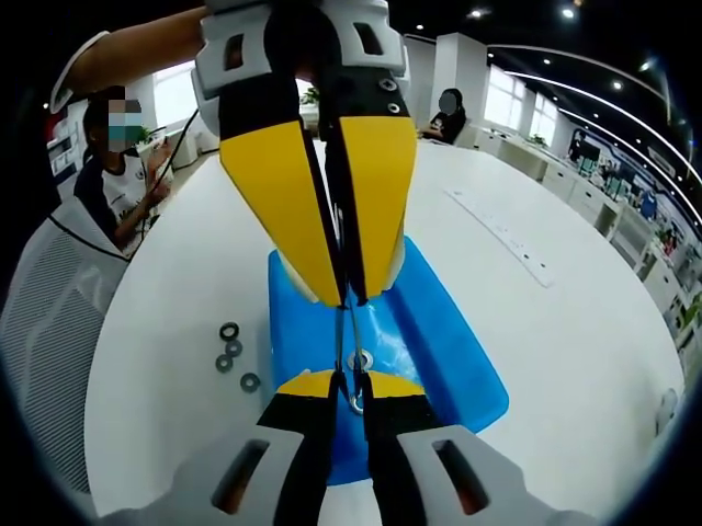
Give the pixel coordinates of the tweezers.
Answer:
(339, 336)

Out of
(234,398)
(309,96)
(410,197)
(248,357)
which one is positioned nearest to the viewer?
(234,398)

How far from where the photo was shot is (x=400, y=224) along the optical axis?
0.06 meters

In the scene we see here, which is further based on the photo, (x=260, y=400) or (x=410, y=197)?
(x=410, y=197)

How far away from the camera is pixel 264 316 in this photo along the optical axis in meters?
0.20

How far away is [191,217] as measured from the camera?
1.053 feet

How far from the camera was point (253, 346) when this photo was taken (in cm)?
17.1

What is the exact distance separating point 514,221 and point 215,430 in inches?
20.37

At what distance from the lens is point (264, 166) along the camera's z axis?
4.8cm

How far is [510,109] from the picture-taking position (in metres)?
3.38

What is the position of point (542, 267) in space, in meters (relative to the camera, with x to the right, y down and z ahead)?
(0.285, 0.000, 0.264)

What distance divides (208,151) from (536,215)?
500.7cm

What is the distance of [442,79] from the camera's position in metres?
2.87

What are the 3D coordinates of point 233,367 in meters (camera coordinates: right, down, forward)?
(-0.095, 0.079, 0.155)

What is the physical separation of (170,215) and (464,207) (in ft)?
1.80

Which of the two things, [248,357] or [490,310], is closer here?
[248,357]

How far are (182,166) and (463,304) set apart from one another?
463.2 cm

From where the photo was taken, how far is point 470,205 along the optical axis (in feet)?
1.26
